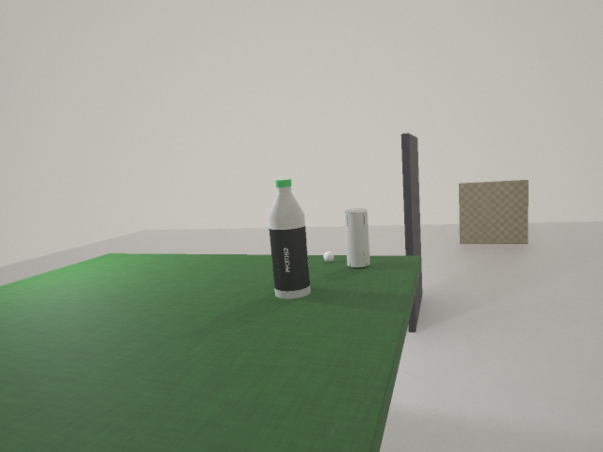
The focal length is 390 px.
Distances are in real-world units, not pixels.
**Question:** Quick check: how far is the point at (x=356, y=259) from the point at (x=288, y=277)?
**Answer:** 0.222 meters

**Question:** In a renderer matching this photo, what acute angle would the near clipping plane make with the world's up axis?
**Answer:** 9 deg

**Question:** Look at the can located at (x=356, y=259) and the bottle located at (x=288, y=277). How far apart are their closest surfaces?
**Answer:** 0.156 meters

